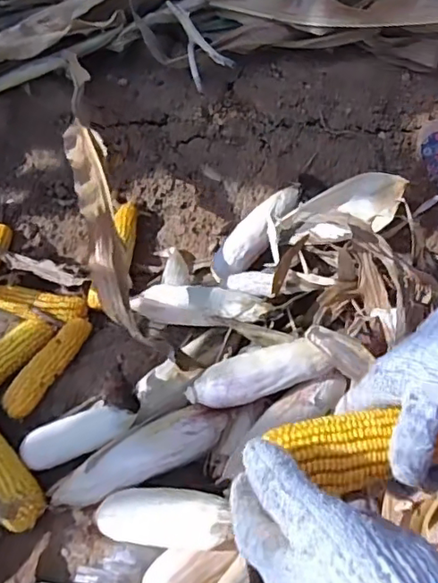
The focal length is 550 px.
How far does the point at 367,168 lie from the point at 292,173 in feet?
0.42

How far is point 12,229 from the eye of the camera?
1.01 metres

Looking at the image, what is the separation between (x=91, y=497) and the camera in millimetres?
765

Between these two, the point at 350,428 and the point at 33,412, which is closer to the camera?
the point at 350,428

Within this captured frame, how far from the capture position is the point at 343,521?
0.32 meters

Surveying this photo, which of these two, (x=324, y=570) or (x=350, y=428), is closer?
(x=324, y=570)

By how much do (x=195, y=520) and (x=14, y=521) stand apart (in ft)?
0.75

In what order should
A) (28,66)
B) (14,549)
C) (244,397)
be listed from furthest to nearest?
(28,66), (14,549), (244,397)

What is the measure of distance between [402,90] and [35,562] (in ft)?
2.82

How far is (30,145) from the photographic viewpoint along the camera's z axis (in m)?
1.04

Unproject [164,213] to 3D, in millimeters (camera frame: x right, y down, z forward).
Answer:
(-93, -142, 973)

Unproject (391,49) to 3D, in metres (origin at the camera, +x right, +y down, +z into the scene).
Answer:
(0.301, -0.421, 0.871)

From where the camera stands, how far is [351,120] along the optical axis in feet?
2.92

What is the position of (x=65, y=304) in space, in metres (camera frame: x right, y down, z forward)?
(-0.230, 0.011, 0.890)

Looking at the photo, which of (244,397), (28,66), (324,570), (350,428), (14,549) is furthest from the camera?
(28,66)

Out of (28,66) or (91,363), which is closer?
(91,363)

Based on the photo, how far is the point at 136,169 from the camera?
0.99 m

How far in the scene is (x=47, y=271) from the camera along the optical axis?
87.2cm

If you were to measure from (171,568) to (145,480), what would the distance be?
101 mm

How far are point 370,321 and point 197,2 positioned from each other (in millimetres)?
647

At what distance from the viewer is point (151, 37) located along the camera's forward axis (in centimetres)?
93.4

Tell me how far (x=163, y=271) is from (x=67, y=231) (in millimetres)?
208

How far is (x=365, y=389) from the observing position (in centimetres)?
43.2
